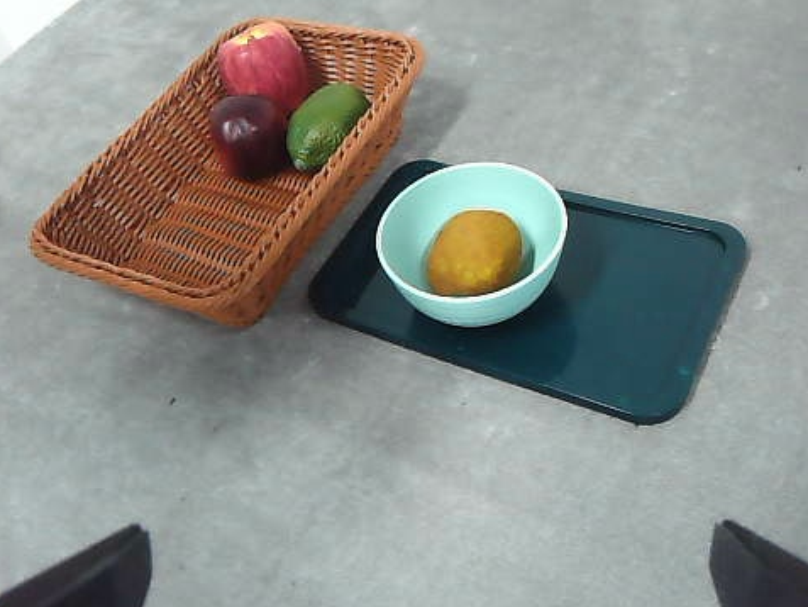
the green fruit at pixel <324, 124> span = 75 mm.
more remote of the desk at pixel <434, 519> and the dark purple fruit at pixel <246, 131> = The dark purple fruit.
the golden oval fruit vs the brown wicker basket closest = The golden oval fruit.
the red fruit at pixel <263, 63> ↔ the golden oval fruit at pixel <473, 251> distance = 259 mm.
